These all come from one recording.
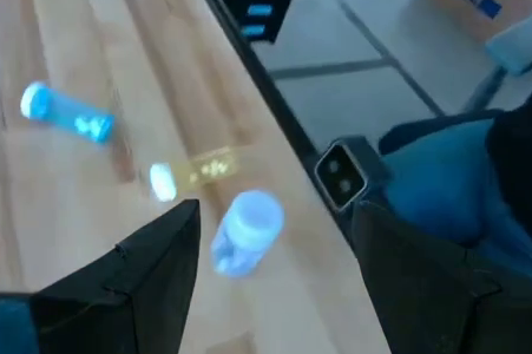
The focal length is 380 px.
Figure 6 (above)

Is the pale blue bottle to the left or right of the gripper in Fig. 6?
Left
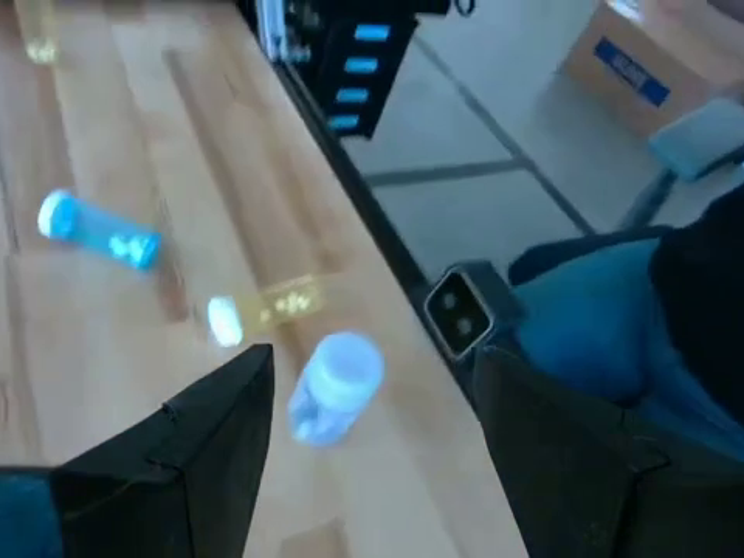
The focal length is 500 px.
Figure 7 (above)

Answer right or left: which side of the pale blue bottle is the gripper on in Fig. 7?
Right
